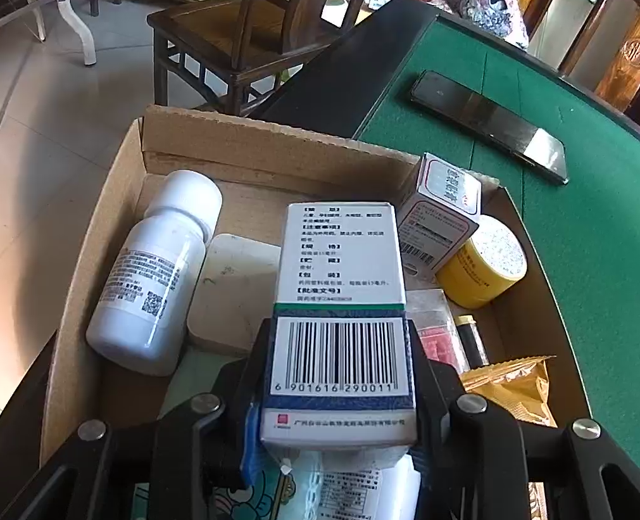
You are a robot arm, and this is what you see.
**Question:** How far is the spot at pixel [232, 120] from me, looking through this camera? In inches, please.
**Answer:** 6.5 in

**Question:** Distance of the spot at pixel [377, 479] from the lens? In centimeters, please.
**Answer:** 10.3 cm

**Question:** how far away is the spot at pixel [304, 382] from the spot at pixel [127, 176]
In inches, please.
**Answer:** 4.7 in

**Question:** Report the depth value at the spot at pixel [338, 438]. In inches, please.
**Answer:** 3.2 in

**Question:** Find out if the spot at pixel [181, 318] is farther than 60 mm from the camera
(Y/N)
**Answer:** Y

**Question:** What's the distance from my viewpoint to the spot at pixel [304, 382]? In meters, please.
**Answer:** 0.089 m

